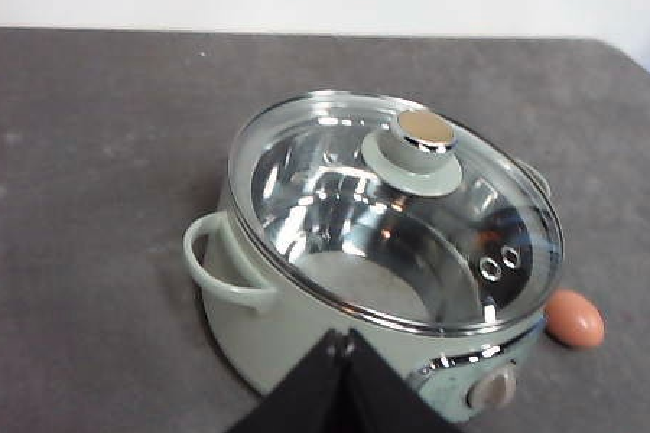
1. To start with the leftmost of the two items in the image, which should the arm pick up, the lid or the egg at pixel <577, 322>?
The lid
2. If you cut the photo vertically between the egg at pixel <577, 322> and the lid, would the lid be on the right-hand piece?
No
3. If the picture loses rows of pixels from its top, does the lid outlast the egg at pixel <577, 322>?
No
